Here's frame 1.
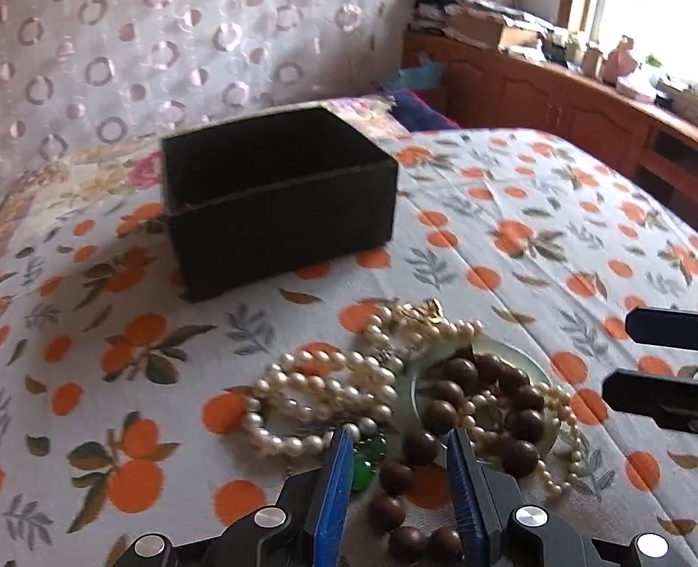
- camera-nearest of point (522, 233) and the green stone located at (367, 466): the green stone located at (367, 466)
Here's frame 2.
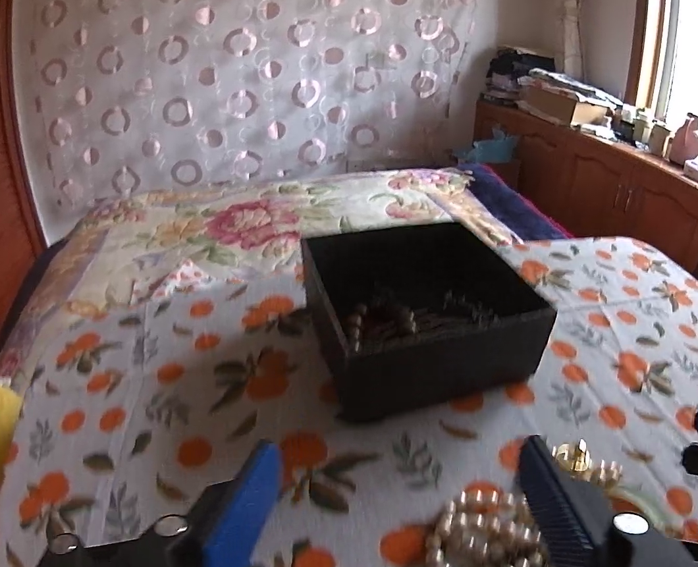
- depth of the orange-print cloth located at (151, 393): 24 cm
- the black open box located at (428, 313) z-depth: 29 cm
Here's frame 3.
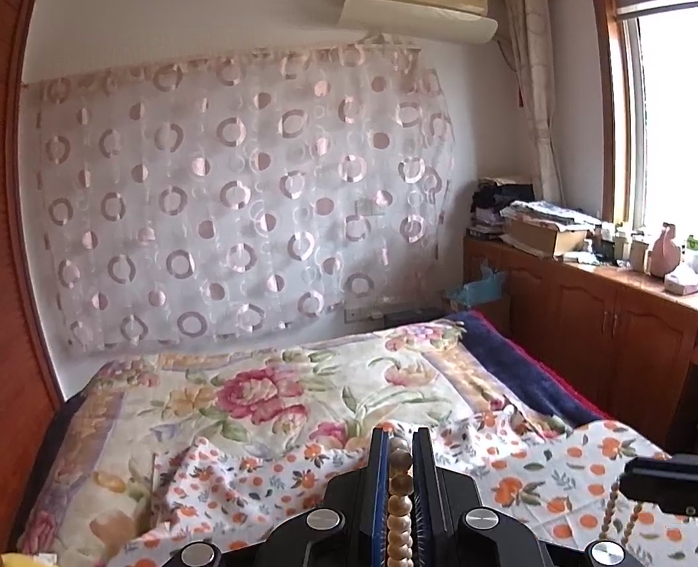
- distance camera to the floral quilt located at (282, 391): 116 cm
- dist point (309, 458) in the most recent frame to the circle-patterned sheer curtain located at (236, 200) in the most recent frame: 148 cm
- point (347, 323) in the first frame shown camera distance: 20 cm
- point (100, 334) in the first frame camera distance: 20 cm
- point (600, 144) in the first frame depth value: 117 cm
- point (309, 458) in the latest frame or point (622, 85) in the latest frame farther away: point (622, 85) in the latest frame
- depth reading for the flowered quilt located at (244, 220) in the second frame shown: 112 cm
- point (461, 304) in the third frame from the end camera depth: 21 cm
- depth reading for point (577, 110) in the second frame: 145 cm
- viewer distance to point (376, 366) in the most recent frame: 126 cm
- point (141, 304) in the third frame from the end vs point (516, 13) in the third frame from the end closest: point (141, 304) in the third frame from the end
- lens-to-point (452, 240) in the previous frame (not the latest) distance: 31 cm
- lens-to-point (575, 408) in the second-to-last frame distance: 22 cm
